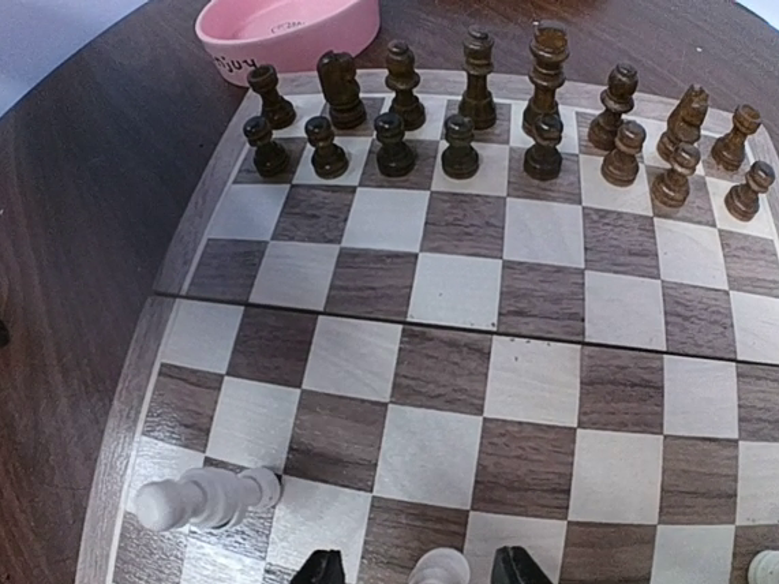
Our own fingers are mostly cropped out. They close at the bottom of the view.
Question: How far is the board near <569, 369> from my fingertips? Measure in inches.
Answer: 3.3 inches

